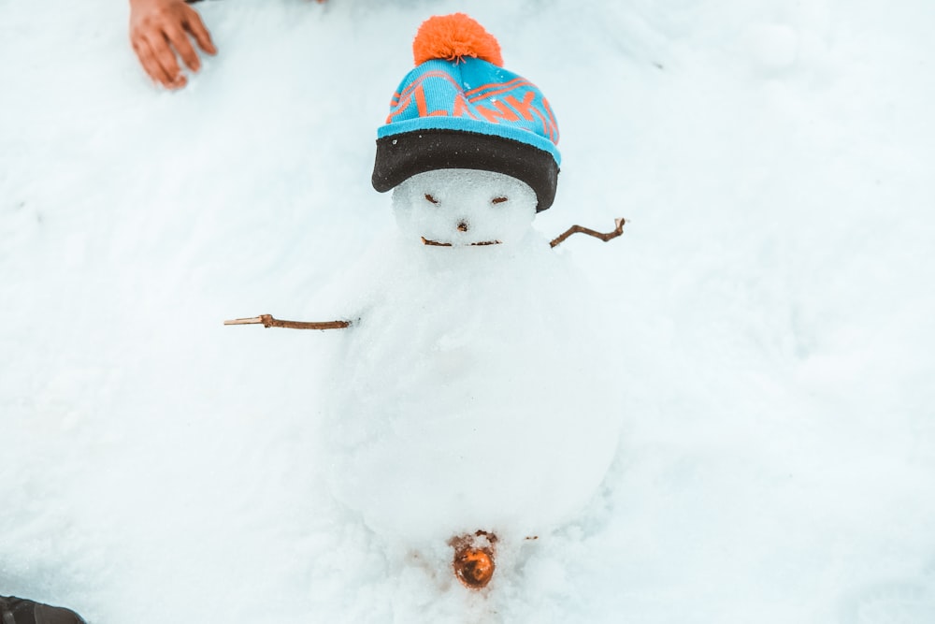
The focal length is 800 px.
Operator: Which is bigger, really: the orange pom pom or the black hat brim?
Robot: The black hat brim.
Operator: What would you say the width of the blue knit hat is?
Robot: 21.8 centimeters.
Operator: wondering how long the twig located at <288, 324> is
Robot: 15.0 centimeters.
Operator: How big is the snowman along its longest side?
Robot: 72.8 centimeters.
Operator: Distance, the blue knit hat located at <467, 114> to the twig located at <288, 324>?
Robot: 33.3 centimeters.
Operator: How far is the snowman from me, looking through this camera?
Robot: 100.0 centimeters.
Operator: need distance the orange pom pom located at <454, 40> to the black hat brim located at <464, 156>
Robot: 19.9 centimeters.
